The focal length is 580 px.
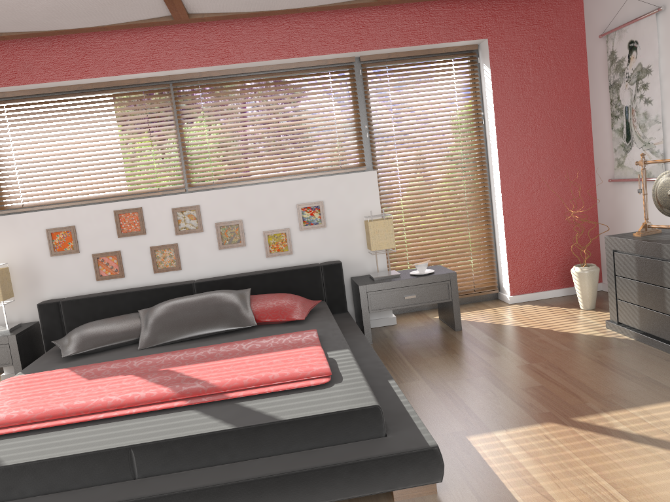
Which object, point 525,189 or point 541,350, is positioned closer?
point 541,350

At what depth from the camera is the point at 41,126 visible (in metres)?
4.35

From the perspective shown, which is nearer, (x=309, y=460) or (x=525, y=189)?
(x=309, y=460)

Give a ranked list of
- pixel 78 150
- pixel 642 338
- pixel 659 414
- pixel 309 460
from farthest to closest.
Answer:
pixel 78 150
pixel 642 338
pixel 659 414
pixel 309 460

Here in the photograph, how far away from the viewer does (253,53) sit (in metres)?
4.29

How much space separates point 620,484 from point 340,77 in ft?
11.4

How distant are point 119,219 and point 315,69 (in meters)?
1.88

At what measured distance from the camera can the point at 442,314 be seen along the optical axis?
173 inches

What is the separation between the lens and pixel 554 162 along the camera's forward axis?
465 cm

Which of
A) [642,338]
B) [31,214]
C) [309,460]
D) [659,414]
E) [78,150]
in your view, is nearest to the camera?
[309,460]

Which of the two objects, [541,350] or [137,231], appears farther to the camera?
[137,231]

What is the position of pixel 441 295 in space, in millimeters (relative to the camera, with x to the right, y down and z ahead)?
(755, 316, 4095)

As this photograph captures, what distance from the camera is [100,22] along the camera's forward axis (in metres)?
3.77

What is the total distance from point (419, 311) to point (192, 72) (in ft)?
8.57

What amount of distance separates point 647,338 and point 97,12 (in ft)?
12.4

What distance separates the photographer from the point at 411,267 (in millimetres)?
4777

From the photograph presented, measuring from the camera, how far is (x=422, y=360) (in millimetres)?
3581

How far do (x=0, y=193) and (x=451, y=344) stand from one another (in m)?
3.48

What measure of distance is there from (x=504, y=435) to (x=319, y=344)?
1.01 meters

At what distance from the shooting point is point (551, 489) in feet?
6.65

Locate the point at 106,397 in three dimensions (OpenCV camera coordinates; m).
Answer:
(-0.98, 0.63, 2.49)

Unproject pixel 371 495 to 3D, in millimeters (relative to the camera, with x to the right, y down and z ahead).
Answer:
(136, 899, 2130)

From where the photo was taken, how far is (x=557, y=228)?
471 centimetres
